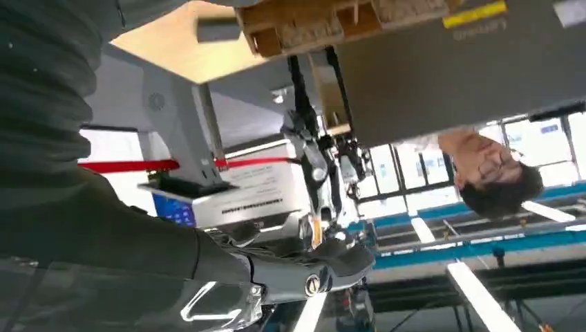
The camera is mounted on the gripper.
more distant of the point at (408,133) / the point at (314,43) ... point at (408,133)
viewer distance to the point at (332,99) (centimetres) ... 272
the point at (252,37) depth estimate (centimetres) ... 28
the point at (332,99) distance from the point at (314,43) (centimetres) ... 254
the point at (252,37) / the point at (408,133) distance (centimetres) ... 22
